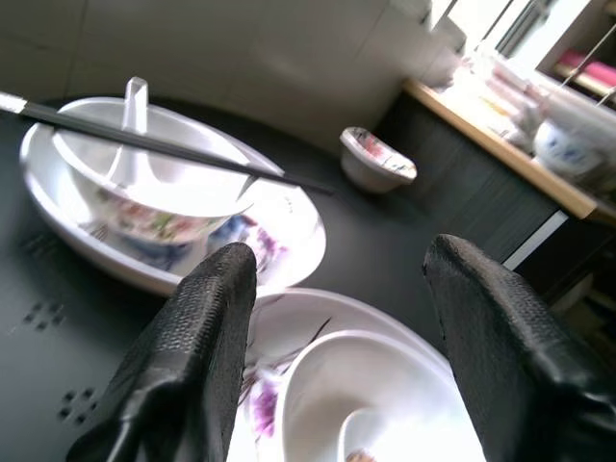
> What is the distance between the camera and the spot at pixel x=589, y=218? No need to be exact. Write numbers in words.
fifty-seven centimetres
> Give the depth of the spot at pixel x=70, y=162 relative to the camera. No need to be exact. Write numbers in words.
twenty-one centimetres
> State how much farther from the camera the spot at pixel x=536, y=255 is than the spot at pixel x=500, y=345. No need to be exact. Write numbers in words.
fifty-three centimetres
